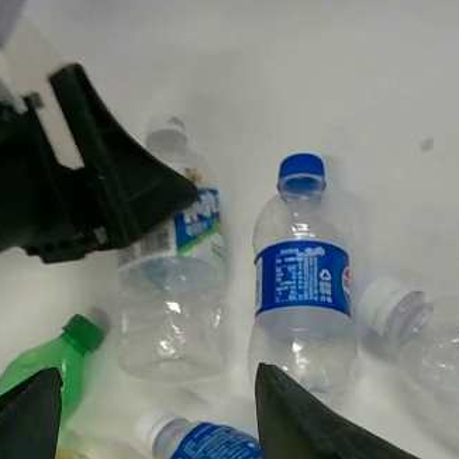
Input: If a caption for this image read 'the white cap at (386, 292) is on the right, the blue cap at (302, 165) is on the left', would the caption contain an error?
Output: no
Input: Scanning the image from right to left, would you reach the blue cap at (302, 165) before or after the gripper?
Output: before
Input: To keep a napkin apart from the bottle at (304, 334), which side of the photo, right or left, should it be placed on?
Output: left
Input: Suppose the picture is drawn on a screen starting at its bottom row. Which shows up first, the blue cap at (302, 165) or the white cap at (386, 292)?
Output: the white cap
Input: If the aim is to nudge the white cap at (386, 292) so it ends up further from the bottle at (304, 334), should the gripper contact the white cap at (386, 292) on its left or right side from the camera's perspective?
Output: left
